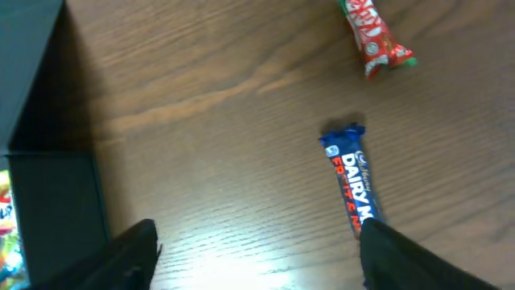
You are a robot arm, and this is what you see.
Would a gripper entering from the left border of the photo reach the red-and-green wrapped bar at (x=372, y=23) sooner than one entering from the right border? No
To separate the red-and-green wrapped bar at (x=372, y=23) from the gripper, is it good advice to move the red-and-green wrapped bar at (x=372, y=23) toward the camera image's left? No
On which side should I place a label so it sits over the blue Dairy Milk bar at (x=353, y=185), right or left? Right
